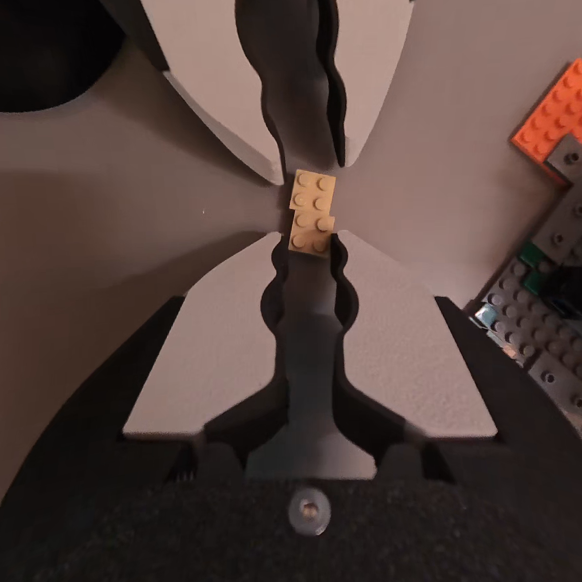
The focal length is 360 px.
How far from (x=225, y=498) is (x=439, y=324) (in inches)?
2.32

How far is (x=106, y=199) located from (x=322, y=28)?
0.103 metres

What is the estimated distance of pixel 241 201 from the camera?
0.146 meters

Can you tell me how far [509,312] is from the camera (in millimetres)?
147

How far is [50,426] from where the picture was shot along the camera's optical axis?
0.069 meters

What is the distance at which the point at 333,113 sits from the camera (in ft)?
0.387

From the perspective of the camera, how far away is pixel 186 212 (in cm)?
14.6

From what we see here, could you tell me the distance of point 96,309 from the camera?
0.147 meters

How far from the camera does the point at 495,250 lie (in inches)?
5.92

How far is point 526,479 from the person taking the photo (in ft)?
0.189

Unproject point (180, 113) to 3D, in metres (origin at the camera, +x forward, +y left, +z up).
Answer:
(0.143, 0.045, 0.074)

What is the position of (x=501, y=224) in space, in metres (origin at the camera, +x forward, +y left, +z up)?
(0.150, -0.093, 0.031)

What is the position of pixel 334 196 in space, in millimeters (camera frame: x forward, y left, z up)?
(147, -19, 41)

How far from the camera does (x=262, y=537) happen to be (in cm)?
5.1

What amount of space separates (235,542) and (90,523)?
2.3 cm
